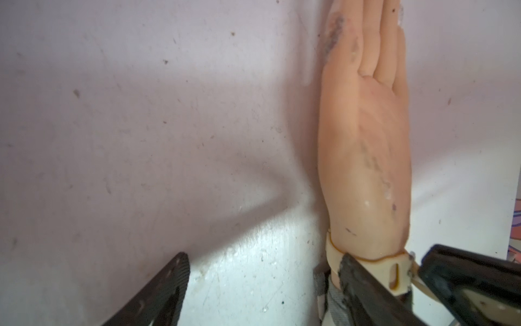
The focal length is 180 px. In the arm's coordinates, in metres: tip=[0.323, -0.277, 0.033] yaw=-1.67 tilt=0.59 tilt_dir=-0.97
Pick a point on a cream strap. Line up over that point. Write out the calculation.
Cream strap: pixel (377, 265)
Spot straight below the gripper: (246, 245)
Gap right in the image ~ 0.063 m
Gap up in the image ~ -0.007 m
Image right, in the arm's axes = (cos(yaw), sin(yaw)) = (cos(-1.67), sin(-1.67)) = (-0.099, -0.995)
Image up, in the arm's axes = (-sin(yaw), cos(yaw)) = (0.995, -0.099)
Move = gap right * image right + gap up * image up = 0.063 * (-0.099, -0.995) + (-0.007) * (0.995, -0.099) = (-0.013, -0.062) m
Goal = tip + move = (0.323, -0.277) + (-0.013, -0.062) = (0.310, -0.339) m
Distance to move = sqrt((-0.013)**2 + (-0.062)**2) = 0.063 m
Lined up before the move (within 0.02 m)? 0.063 >= 0.02, so no
